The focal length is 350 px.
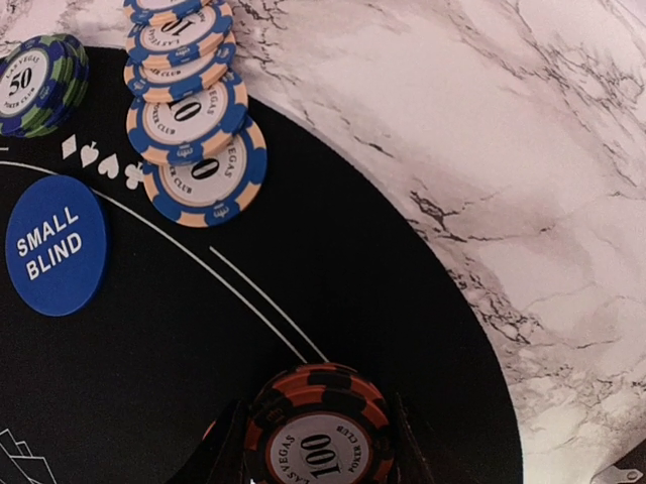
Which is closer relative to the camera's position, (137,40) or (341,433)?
(341,433)

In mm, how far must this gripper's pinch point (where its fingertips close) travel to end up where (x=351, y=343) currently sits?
24

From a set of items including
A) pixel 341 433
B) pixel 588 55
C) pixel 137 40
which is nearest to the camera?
pixel 341 433

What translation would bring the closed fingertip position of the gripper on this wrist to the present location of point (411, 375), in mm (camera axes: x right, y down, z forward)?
(30, -8, 9)

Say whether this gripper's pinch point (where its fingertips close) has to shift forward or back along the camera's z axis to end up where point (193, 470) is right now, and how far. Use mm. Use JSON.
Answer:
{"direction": "back", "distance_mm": 37}

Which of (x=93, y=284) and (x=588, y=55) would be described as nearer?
(x=93, y=284)

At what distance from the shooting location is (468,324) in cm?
10.5

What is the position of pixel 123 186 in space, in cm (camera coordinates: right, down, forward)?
(-6.2, -1.8, 10.1)

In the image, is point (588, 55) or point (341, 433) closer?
point (341, 433)

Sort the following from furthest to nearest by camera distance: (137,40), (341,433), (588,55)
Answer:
(588,55) → (137,40) → (341,433)

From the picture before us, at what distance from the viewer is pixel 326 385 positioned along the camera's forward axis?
7.9 centimetres

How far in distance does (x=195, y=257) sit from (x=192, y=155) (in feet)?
0.100

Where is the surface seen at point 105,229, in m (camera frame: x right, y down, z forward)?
(-0.066, -0.003, 0.097)

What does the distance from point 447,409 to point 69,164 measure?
0.514 ft

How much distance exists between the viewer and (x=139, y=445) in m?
0.096

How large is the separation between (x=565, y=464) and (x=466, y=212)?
0.128m

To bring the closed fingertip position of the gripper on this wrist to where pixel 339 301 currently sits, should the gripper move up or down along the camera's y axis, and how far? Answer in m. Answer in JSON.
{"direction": "up", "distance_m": 0.033}

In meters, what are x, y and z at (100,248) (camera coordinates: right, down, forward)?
(-0.068, 0.003, 0.096)

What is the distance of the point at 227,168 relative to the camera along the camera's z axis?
100mm

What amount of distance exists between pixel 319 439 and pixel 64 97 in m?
0.133

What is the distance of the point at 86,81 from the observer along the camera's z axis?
0.100m

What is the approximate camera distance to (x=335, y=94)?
110 millimetres

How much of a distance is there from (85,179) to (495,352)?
155 mm

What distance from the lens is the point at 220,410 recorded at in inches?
3.88

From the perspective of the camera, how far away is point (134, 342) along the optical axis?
9.8cm

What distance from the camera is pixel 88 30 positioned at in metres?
0.106

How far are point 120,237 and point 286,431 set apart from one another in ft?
0.252
